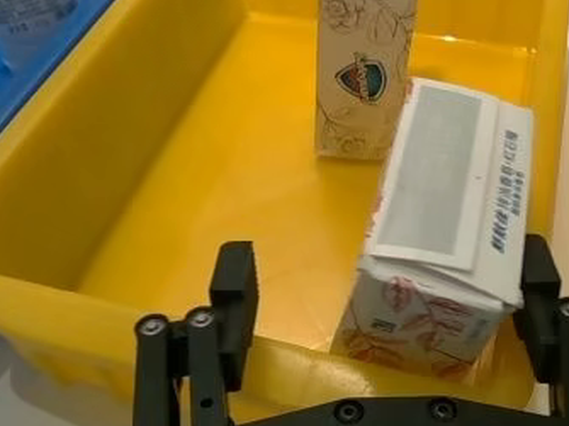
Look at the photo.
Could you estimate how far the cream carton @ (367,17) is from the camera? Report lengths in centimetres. 21.3 cm from the camera.
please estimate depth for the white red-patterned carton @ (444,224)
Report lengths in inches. Roughly 5.7 in from the viewpoint.
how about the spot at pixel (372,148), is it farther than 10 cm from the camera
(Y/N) Y
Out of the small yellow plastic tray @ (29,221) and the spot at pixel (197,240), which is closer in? The closer one is the small yellow plastic tray @ (29,221).
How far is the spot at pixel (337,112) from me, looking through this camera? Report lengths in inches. About 9.9 in from the camera.
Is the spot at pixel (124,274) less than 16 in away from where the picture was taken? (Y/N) Y
